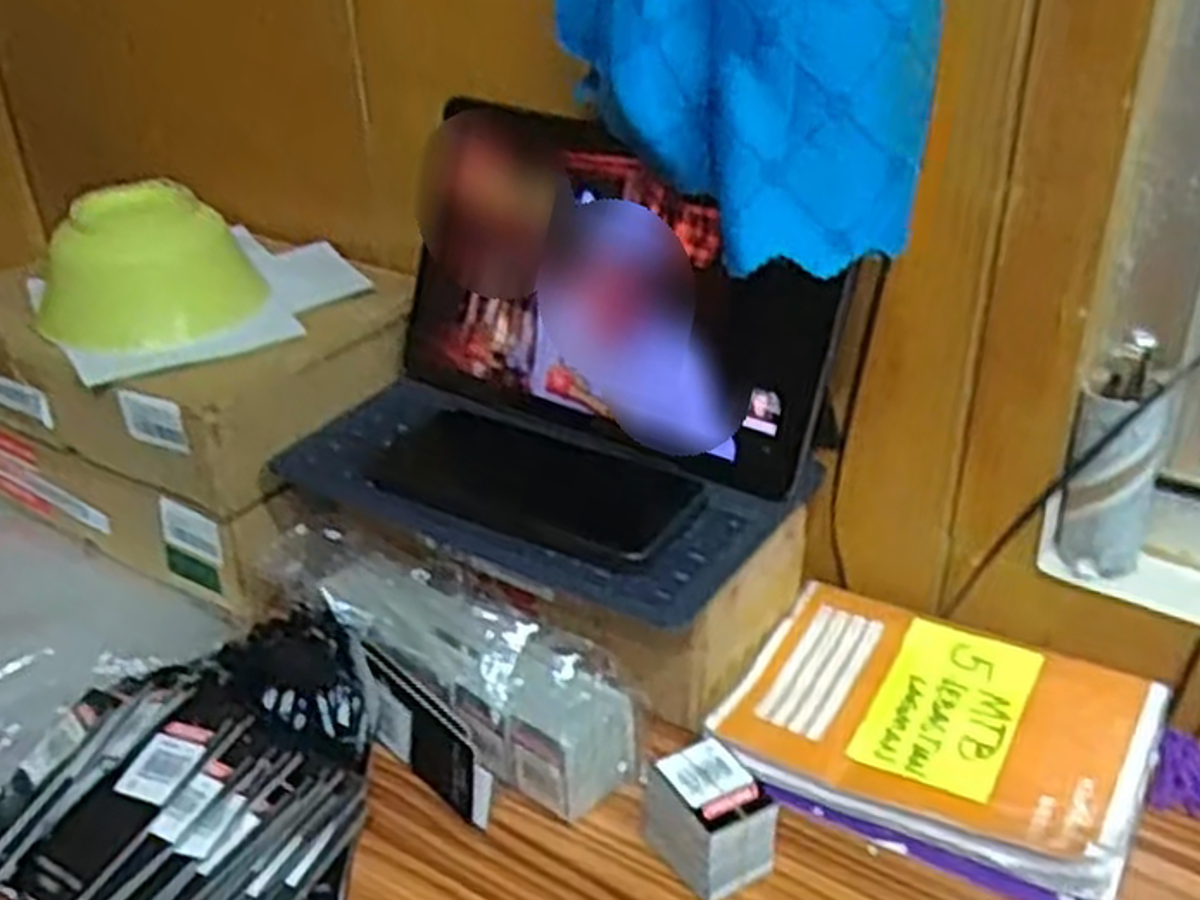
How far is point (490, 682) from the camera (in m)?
0.620
